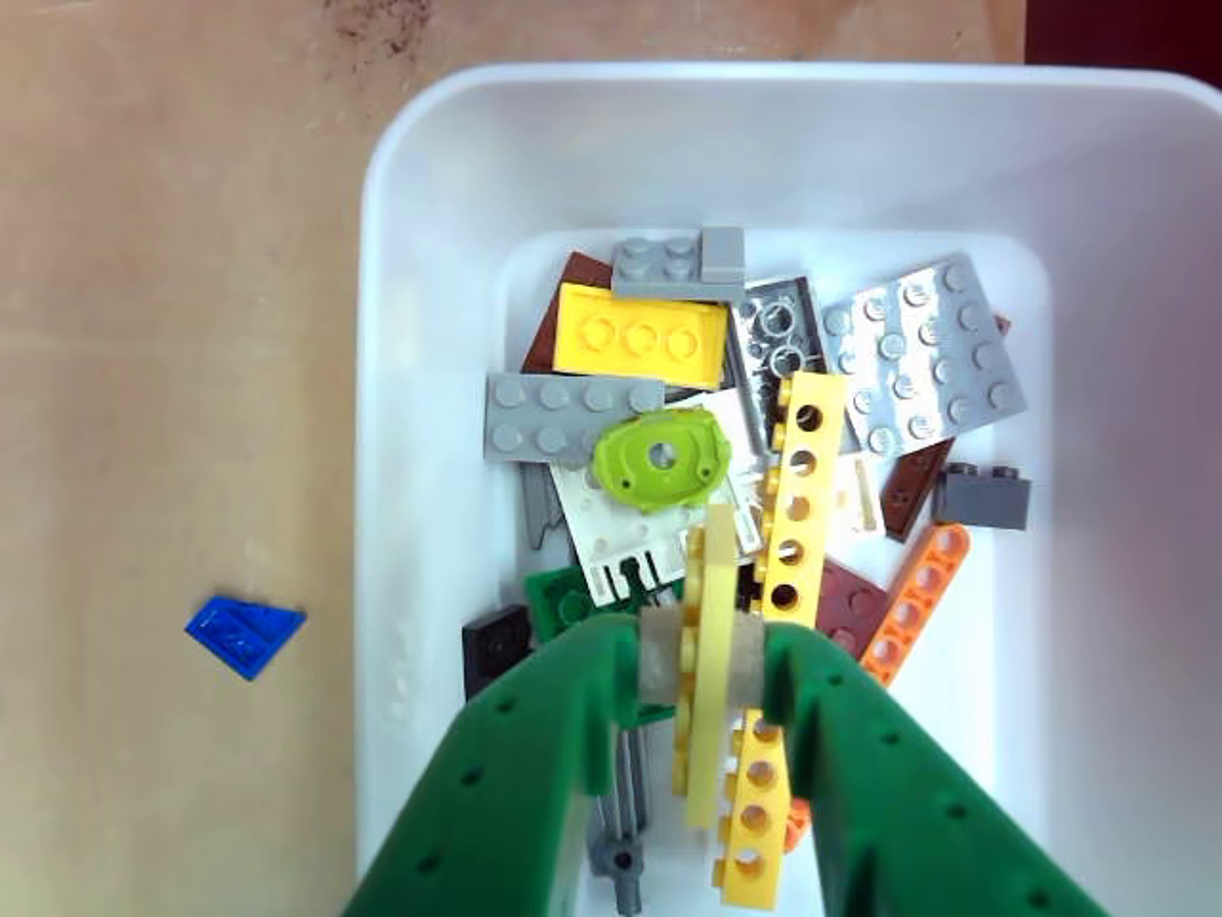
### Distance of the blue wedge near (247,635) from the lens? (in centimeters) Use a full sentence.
Seen from the camera, the blue wedge near (247,635) lies at a depth of 23.8cm.

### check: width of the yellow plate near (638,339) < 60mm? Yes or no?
Yes.

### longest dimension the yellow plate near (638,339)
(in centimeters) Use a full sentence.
The estimate for the length of the yellow plate near (638,339) is 5.4cm.

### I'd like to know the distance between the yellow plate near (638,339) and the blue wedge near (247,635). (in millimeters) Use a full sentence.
The actual distance between the yellow plate near (638,339) and the blue wedge near (247,635) is close to 174mm.

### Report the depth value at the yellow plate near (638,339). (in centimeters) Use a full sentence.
The distance between the lens and the yellow plate near (638,339) is 20.6cm.

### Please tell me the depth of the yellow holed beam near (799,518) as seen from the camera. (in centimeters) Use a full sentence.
The distance from the camera to the yellow holed beam near (799,518) is 19.8cm.

